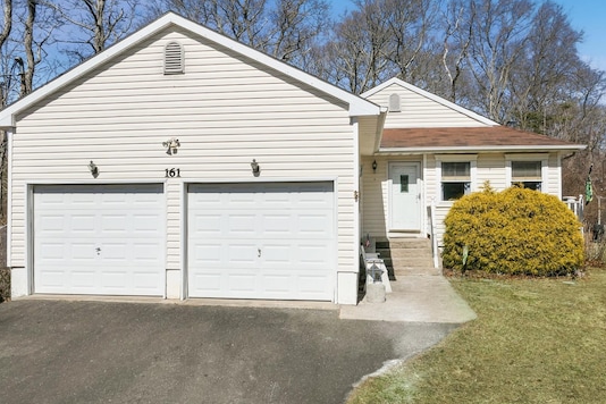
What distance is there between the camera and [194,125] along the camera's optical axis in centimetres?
713

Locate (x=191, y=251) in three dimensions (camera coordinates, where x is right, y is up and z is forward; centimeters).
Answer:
(-211, -93, 718)

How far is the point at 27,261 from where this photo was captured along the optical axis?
23.7 ft

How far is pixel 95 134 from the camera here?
23.8ft

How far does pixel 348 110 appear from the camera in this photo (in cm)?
689

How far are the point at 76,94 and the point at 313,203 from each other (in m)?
5.04

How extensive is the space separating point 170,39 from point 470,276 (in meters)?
8.22

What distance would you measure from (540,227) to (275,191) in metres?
6.20

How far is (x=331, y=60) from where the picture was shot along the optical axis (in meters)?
26.6

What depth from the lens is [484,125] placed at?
14.0m

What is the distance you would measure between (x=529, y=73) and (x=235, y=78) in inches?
1073

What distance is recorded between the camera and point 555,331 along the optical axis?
18.9 ft

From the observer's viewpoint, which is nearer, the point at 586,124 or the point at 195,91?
the point at 195,91

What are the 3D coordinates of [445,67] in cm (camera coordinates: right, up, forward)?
(986, 936, 2745)

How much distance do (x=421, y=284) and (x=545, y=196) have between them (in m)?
3.75

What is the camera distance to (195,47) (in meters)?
7.19

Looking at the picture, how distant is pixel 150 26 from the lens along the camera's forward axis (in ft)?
23.3

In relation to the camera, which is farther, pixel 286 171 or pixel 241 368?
pixel 286 171

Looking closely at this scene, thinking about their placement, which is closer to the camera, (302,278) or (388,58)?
(302,278)

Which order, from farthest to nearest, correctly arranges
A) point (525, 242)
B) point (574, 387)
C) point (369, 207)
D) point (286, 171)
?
point (369, 207), point (525, 242), point (286, 171), point (574, 387)

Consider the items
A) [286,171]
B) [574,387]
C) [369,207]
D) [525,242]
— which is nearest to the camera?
[574,387]

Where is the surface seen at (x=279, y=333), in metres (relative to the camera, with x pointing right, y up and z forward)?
(-0.34, -1.90, 5.61)

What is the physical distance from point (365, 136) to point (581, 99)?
86.9 ft
